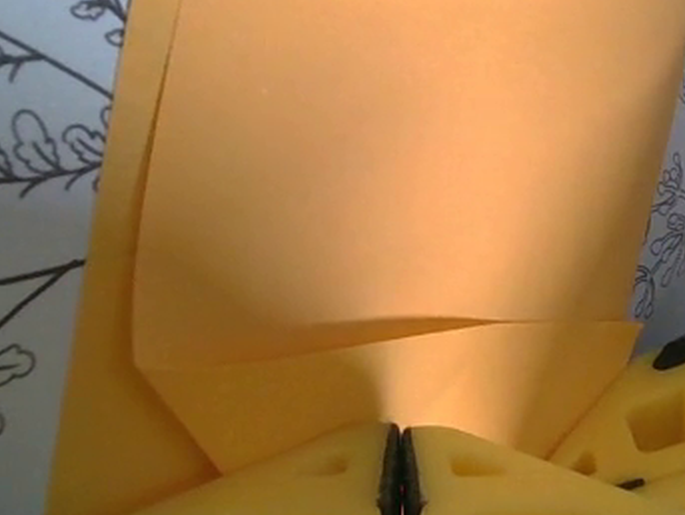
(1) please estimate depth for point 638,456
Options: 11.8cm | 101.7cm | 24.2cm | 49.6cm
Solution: 11.8cm
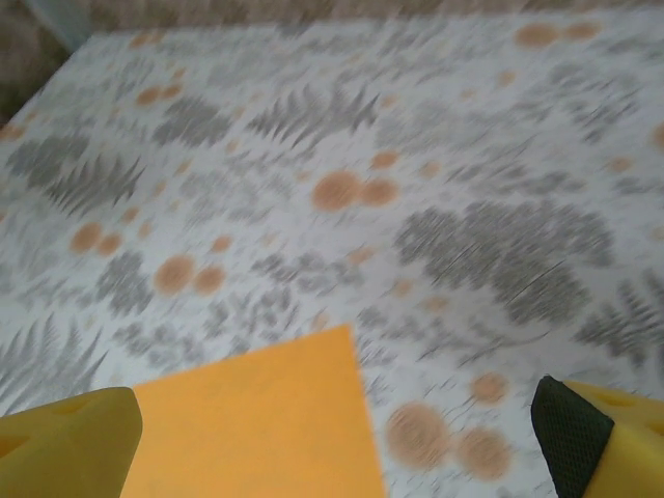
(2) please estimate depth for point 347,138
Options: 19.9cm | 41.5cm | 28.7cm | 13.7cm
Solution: 41.5cm
